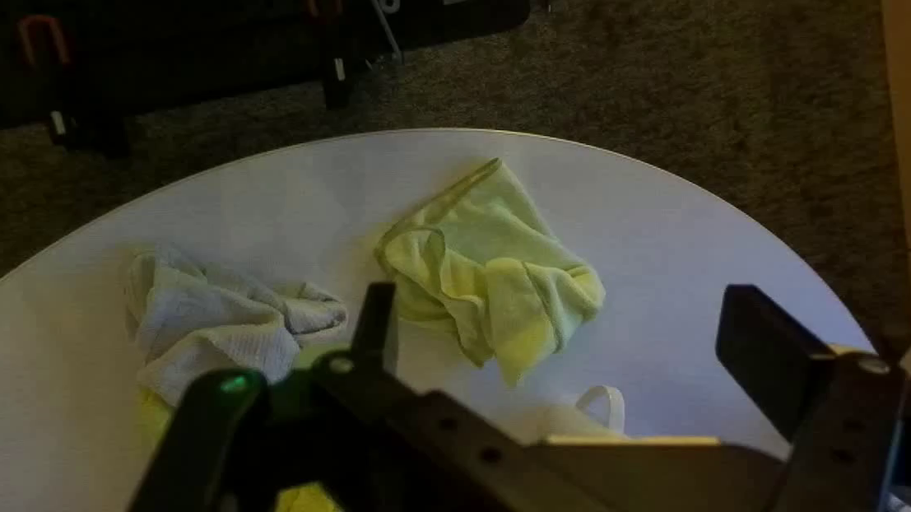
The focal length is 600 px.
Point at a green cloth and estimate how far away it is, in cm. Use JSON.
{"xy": [494, 274], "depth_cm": 57.8}
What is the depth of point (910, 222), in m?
1.584
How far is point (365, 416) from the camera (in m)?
0.097
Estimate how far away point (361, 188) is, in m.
0.594
